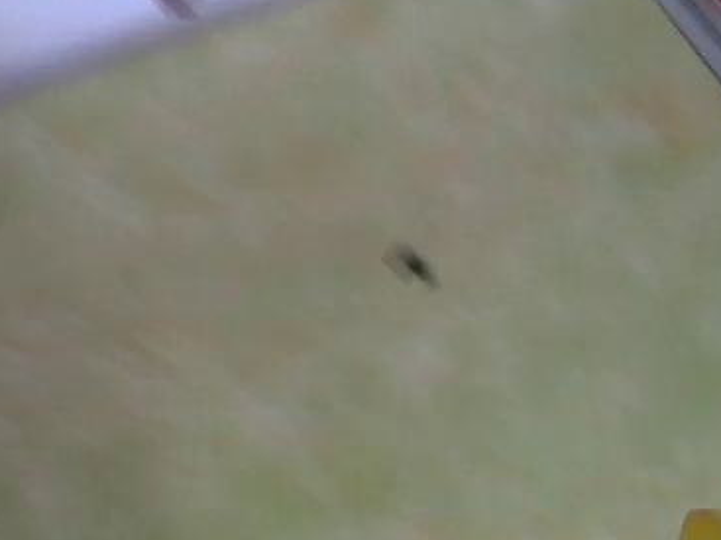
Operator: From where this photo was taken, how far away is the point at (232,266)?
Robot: 40.8 centimeters
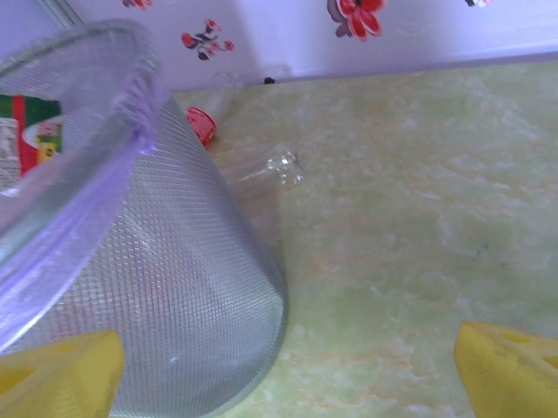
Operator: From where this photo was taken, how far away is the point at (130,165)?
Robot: 15.3 centimeters
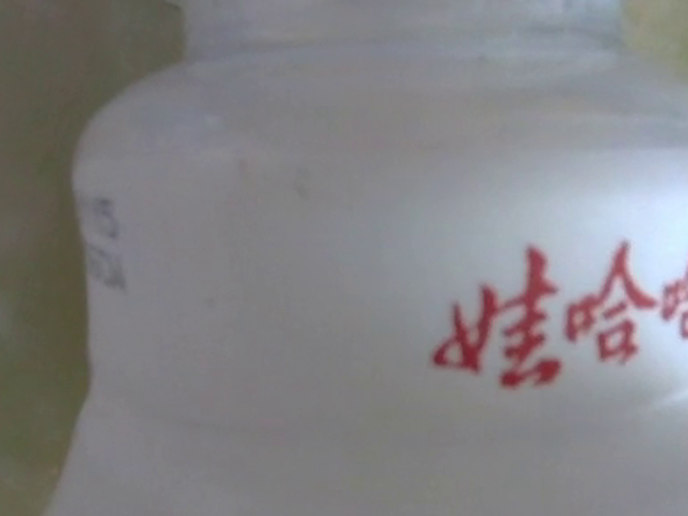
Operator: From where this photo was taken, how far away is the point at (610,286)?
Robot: 5.9 centimeters
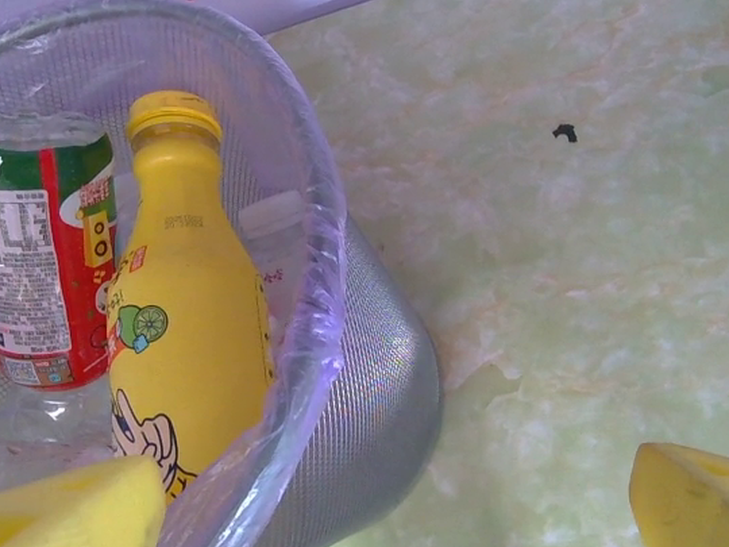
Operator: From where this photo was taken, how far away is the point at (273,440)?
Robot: 12.7 centimeters
